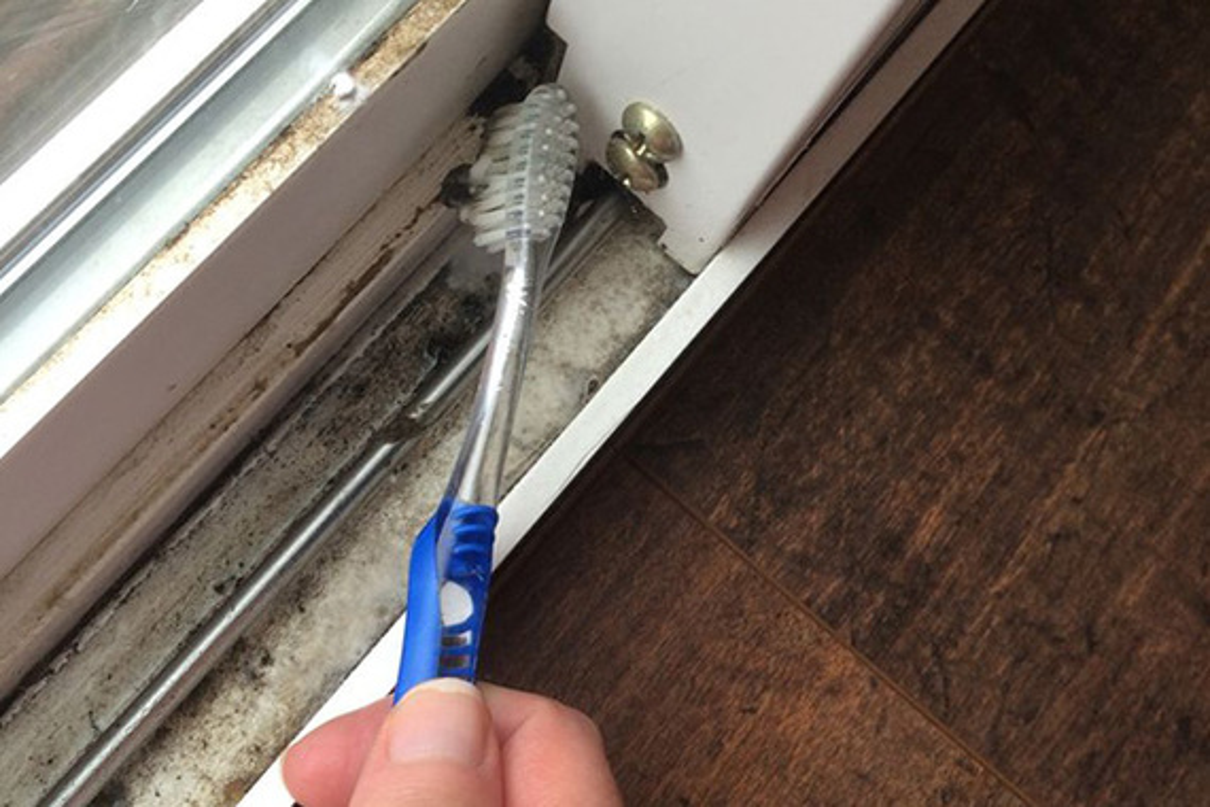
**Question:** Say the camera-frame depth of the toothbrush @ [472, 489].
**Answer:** The depth is 15.8 inches.

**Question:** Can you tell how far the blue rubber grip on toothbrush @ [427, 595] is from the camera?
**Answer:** About 15.0 inches.

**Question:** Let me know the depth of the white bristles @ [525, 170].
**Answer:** Somewhere near 16.1 inches.

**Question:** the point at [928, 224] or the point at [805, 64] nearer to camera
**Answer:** the point at [805, 64]

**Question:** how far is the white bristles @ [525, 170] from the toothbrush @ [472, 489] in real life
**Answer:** Approximately 2.3 inches.

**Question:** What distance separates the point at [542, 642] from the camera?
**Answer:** Around 17.6 inches.

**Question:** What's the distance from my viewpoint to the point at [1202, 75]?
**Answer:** Estimated at 19.7 inches.

